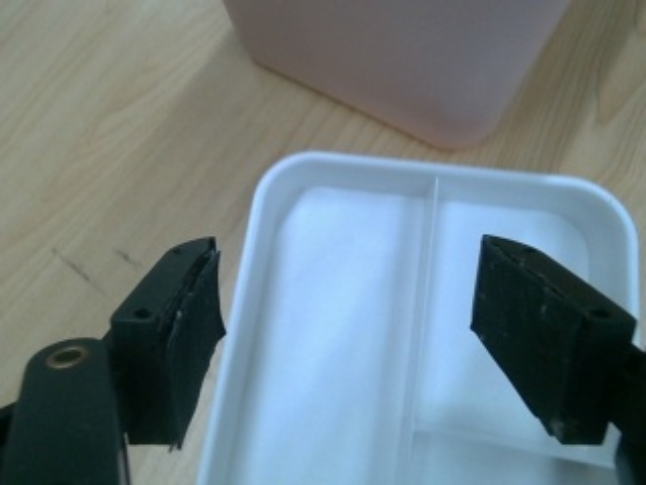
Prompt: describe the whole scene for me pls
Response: A white divided tray sits on a light wood-grain surface, with nothing visible in its compartments. Behind it is part of a pinkish translucent container. Two black gripper fingers reach in from the left and right, over the tray.

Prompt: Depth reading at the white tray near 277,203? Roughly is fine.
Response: 0.22 meters.

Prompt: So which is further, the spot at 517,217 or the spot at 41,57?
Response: The spot at 41,57.

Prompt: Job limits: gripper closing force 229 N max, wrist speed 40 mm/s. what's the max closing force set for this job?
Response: The max gripper closing force is 229 N.

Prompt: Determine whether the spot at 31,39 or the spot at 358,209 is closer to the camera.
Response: The spot at 358,209.

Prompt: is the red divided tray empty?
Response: The divided tray is white, not red; it looks empty.

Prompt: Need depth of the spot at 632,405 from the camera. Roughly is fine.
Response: 0.07 meters.

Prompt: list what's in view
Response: A divided tray, part of a pinkish container, two black gripper fingers and a wood-grain surface.

